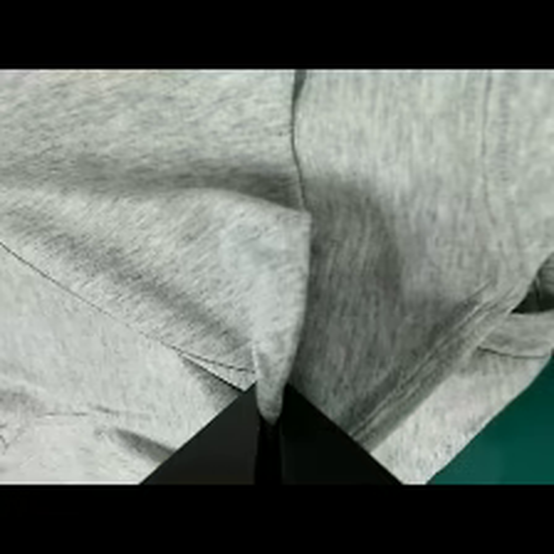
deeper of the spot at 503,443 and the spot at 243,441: spot at 503,443
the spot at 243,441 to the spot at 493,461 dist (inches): 5
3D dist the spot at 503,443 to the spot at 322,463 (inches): 5
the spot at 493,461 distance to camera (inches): 8
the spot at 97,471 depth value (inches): 13
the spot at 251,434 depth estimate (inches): 5
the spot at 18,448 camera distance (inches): 14
